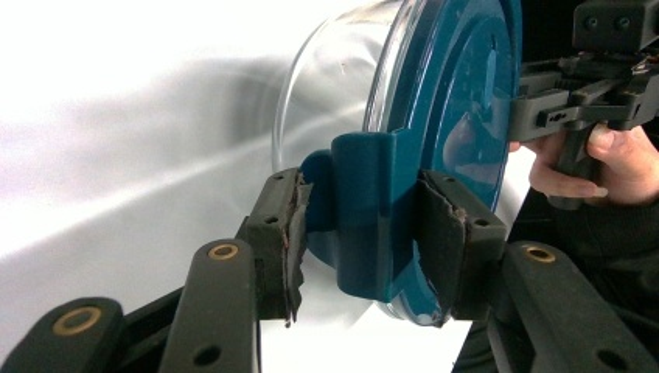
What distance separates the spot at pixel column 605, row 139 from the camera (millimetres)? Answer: I'd estimate 201 mm.
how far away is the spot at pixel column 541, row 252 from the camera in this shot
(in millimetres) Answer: I'd estimate 69 mm.
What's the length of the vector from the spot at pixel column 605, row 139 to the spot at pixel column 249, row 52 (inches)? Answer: Best guess: 8.7 in.
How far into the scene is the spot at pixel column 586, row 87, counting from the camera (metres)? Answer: Somewhere near 0.192 m.
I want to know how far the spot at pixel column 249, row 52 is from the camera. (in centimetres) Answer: Maybe 20.0 cm.
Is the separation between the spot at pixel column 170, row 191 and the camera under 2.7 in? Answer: no
